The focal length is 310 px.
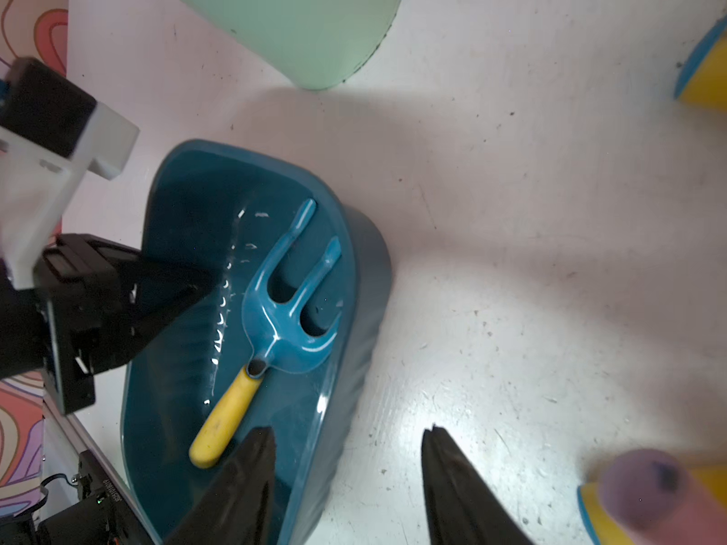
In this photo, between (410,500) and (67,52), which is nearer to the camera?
(410,500)

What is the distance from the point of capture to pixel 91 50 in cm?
38.6

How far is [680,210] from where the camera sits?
119 millimetres

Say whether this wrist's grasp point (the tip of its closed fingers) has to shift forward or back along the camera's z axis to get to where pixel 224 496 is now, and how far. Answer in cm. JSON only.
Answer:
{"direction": "back", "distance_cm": 2.8}

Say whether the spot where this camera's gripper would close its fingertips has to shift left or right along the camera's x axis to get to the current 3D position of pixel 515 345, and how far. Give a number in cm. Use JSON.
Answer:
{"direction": "right", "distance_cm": 7.5}

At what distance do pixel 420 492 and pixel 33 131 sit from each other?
0.850 feet

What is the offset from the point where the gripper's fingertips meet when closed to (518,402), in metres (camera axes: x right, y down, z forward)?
(0.076, 0.008, 0.054)

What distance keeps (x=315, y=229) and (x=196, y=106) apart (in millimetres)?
177

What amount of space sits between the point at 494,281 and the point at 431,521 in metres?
0.103

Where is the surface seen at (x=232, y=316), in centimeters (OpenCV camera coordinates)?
(-10.8, 3.4, 24.9)

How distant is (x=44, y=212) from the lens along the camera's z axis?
0.464ft

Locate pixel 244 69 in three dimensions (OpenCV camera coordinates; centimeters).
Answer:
(-9.4, -14.9, 23.7)

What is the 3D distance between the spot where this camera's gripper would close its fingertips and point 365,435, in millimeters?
108

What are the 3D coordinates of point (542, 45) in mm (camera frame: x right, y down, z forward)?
(80, -95, 140)

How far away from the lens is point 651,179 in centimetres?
12.3

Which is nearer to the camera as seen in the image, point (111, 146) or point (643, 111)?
point (643, 111)

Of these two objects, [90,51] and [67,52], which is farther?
[67,52]

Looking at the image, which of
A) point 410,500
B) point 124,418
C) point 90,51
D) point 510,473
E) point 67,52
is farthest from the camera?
point 67,52

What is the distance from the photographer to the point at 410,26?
0.170 m

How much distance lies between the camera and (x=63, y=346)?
0.146 metres

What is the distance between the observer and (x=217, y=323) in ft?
0.838

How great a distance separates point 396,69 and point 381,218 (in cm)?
7.9

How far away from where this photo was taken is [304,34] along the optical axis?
156mm

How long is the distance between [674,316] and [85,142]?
275 mm

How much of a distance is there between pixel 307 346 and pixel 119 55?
403mm

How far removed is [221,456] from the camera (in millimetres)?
250

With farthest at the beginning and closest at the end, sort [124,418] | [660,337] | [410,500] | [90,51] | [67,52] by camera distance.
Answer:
[67,52] → [90,51] → [124,418] → [410,500] → [660,337]
